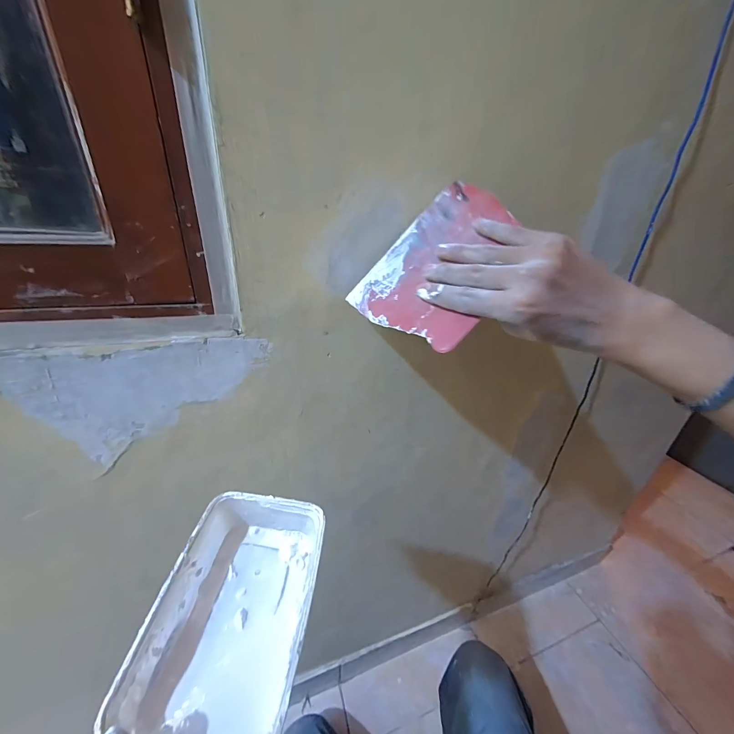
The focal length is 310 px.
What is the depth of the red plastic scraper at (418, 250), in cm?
30.3
